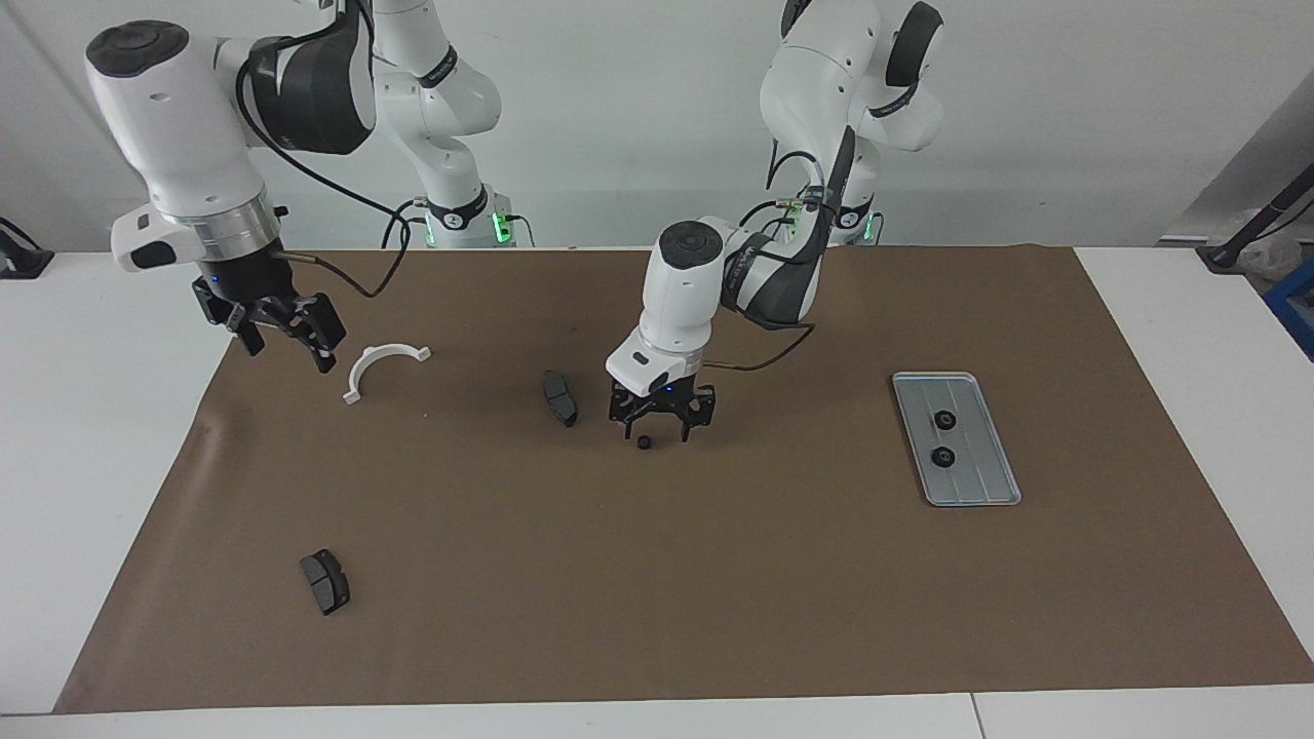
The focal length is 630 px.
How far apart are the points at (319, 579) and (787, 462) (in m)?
0.68
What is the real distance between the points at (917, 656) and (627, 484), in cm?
44.8
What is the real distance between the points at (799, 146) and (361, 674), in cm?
84.6
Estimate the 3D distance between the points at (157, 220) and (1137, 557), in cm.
124.0
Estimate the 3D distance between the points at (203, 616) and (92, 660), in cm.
12.7
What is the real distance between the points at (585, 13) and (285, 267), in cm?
114.8
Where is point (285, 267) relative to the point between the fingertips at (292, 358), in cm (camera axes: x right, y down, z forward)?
4.7, -8.9, -9.2
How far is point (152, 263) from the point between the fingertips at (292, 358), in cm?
19.0
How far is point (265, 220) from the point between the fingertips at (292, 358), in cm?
19.4
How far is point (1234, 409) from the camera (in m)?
1.06
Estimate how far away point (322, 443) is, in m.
0.98
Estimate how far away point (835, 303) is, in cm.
117.1
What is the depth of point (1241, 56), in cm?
163.8
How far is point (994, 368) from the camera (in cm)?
108.3
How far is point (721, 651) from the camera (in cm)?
81.2
